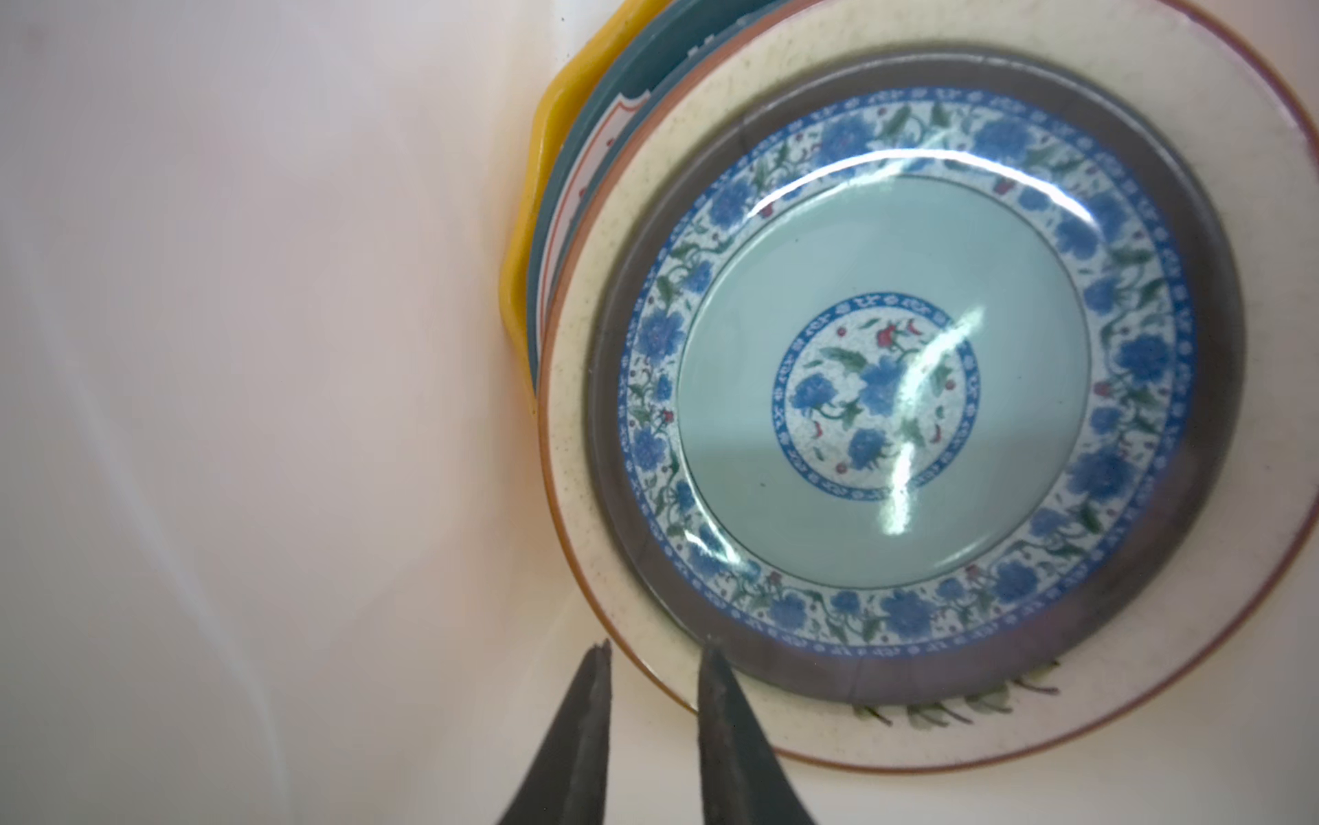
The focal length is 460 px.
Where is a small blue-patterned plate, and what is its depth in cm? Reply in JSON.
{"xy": [918, 370], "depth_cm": 12.7}
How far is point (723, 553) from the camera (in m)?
0.140
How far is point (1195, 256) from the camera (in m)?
0.100
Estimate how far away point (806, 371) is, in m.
0.130
